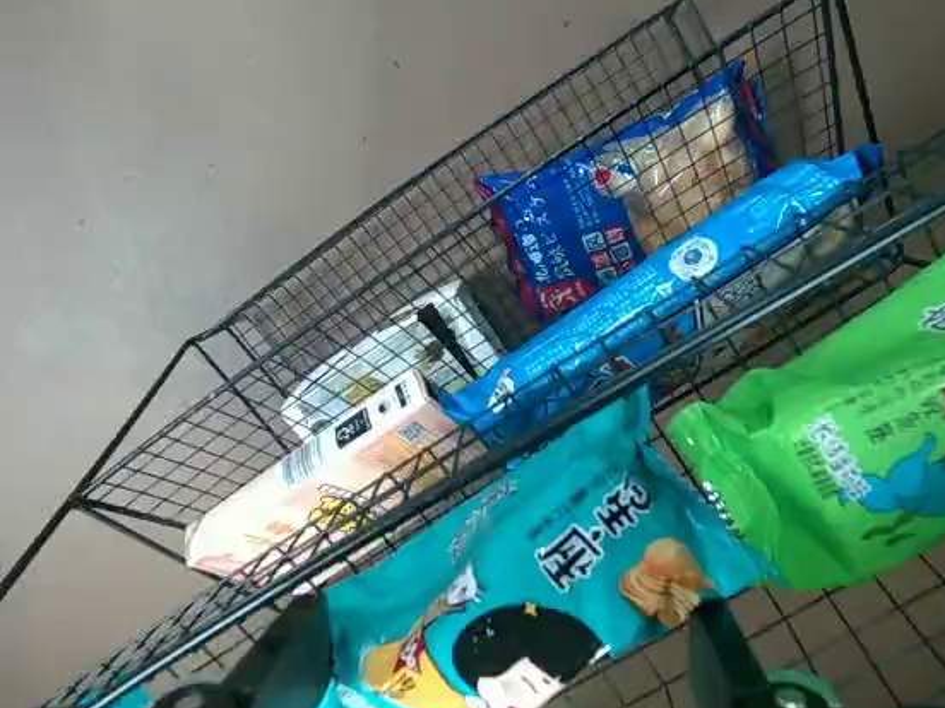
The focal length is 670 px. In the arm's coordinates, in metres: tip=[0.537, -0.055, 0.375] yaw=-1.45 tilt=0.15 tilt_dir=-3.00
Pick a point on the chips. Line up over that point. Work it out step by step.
Chips: at (512, 584)
Where the gripper would land: (513, 604)
Offset right in the image ≈ 0.001 m
Offset up in the image ≈ 0.017 m
Image right, in the arm's axes = (cos(yaw), sin(yaw)) = (cos(-1.45), sin(-1.45)) = (0.121, -0.993)
Image up, in the arm's axes = (-sin(yaw), cos(yaw)) = (0.993, 0.121)
Move = offset right × image right + offset up × image up = 0.001 × (0.121, -0.993) + 0.017 × (0.993, 0.121) = (0.017, 0.001) m
Goal = tip + move = (0.537, -0.055) + (0.017, 0.001) = (0.554, -0.054) m
Length of the move = √(0.017² + 0.001²) = 0.017 m
Lined up to begin with (within 0.02 m)? 0.017 < 0.02, so yes
